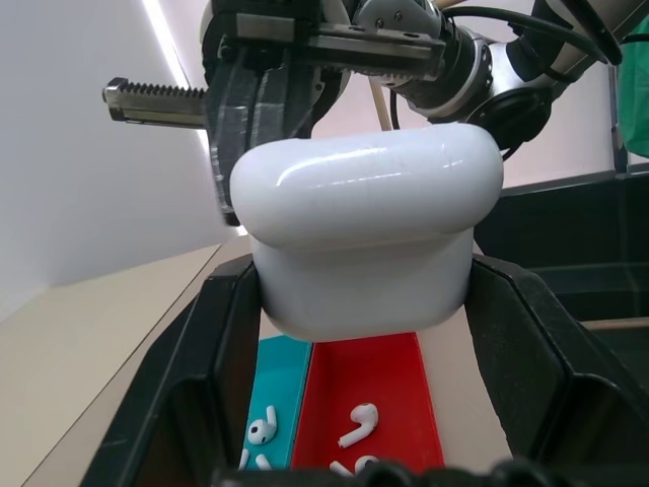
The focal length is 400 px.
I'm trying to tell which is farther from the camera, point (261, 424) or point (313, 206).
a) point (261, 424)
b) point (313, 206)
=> a) point (261, 424)
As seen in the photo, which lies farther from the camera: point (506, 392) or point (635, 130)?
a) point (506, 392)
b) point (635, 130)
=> b) point (635, 130)
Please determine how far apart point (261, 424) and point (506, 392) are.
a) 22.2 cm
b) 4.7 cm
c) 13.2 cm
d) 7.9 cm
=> a) 22.2 cm
